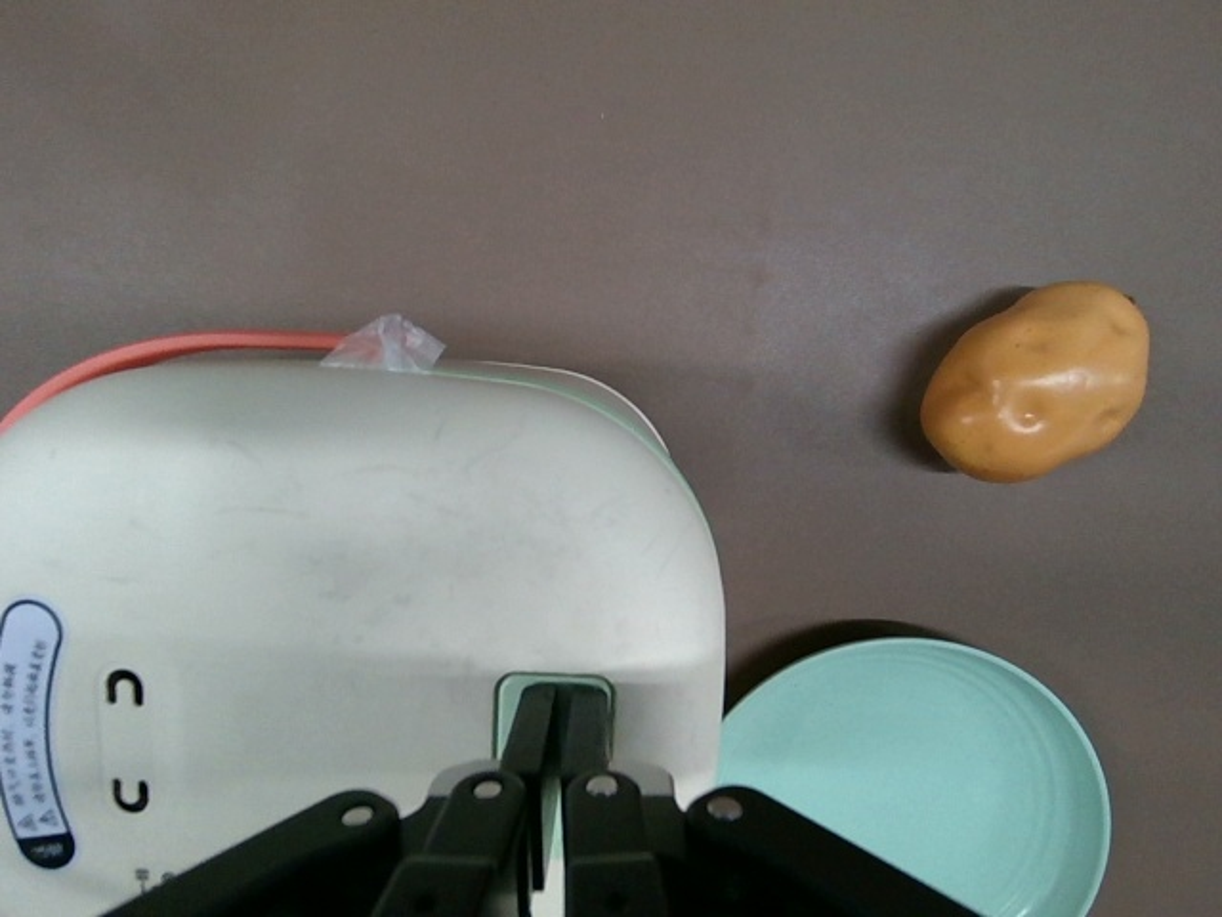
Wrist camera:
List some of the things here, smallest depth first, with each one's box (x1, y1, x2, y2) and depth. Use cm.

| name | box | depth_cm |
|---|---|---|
| white plastic appliance | [0, 357, 724, 917] | 15.4 |
| yellow potato | [920, 283, 1149, 483] | 27.2 |
| light green plate | [718, 638, 1109, 917] | 34.8 |

